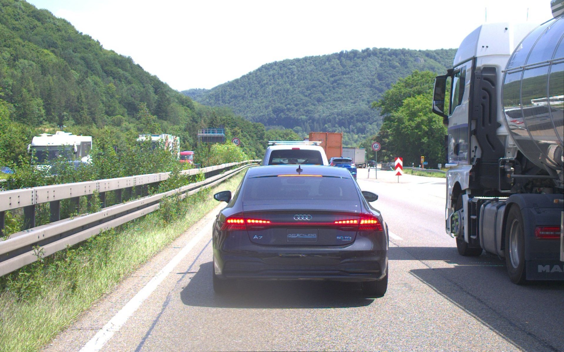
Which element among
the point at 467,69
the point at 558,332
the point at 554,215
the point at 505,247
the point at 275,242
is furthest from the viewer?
the point at 467,69

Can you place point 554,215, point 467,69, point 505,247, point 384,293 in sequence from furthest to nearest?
point 467,69 → point 505,247 → point 554,215 → point 384,293

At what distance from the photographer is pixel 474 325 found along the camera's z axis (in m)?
9.22

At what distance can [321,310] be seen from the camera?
1001 cm

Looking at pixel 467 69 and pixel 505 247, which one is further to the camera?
pixel 467 69

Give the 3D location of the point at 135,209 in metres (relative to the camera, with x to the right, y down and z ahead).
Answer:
(-2.36, 0.59, 16.38)

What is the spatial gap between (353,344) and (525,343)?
1.44 meters

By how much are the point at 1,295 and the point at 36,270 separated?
1.37m

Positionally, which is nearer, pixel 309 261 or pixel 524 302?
pixel 309 261

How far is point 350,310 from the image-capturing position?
10.0 metres

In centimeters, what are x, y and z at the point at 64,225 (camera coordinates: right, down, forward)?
(-264, 65, 1234)

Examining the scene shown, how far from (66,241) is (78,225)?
371mm

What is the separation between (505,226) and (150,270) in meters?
4.75

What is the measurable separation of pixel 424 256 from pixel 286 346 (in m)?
8.13

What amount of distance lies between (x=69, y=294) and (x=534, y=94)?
5.84 m

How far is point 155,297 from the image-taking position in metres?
11.0

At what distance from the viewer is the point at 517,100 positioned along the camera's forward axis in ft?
42.4

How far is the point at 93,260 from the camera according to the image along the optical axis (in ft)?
40.8

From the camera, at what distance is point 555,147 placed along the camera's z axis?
12.1m

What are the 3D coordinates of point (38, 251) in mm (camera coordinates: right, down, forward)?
(-2324, 759, 9701)

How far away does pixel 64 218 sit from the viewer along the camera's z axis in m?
13.0

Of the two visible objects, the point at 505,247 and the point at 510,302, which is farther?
the point at 505,247

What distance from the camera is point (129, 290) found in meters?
11.5
